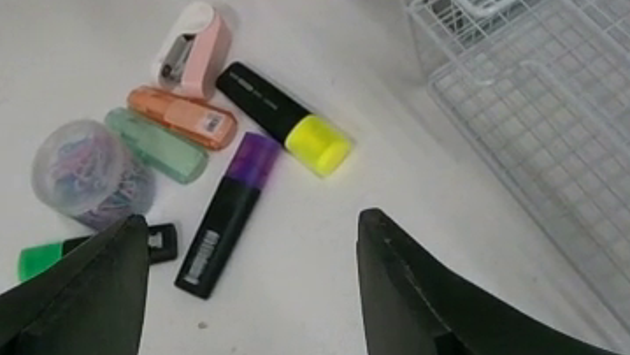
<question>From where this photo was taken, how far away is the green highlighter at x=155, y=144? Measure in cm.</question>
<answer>Somewhere near 45.5 cm.</answer>
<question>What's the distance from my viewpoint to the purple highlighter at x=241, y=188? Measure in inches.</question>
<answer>Roughly 16.5 in from the viewpoint.</answer>
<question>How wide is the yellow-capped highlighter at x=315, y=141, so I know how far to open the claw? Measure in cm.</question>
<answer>Close to 2.6 cm.</answer>
